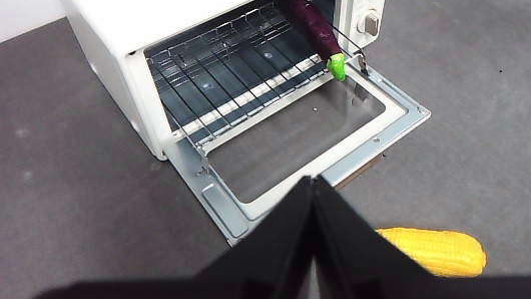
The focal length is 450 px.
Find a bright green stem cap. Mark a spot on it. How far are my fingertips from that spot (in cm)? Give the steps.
Where the fingertips would meet: at (315, 208), depth ≈ 12.3 cm
Bright green stem cap: at (337, 60), depth ≈ 55.1 cm
Forward = object depth − fingertip depth = 55.1 − 12.3 = 42.8 cm
Right of the fingertips ≈ 2.9 cm
Down from the fingertips ≈ -7.6 cm
Distance = √(forward² + right² + down²) = √(42.8² + 2.9² + (-7.6)²) = 43.6 cm
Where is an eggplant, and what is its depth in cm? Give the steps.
Pixel: (297, 5)
Edge pixels: (306, 39), (327, 22)
Size in the image = √((327 − 306)² + (39 − 22)²) = 27 px
Actual size ≈ 3.4 cm
Distance from the camera = focal length × actual size / size in the image = 450 × 3.4 / 27 = 56.7 cm
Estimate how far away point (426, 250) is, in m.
0.47
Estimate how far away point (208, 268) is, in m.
0.08
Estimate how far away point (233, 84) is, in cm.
62.0
